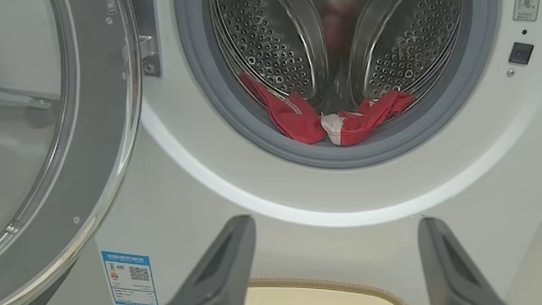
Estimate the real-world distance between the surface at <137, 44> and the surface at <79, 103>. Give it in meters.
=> 0.081 meters.
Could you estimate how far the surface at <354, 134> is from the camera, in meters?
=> 0.506 meters.
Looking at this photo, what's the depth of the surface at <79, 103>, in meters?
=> 0.354 meters.
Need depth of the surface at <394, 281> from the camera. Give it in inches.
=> 21.6 inches.
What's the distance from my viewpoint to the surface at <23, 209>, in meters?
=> 0.329 meters.
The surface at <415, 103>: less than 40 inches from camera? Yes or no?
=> Yes.
